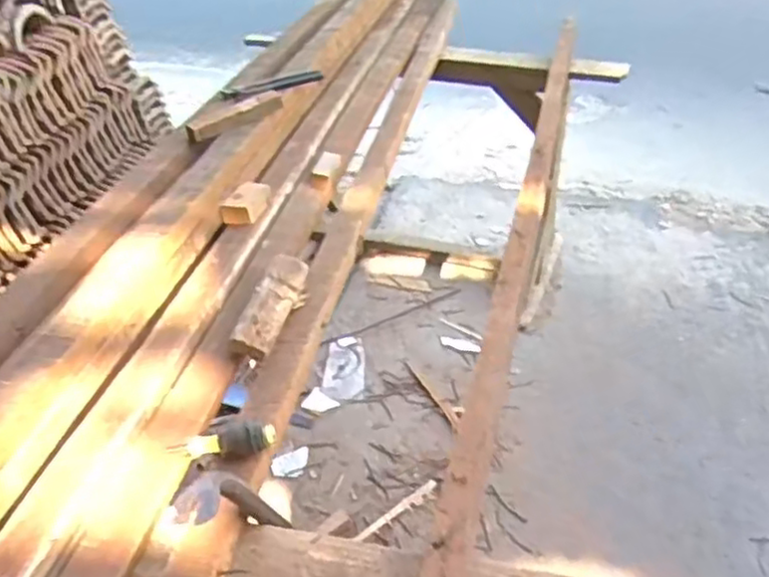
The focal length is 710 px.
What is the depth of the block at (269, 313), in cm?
108.9
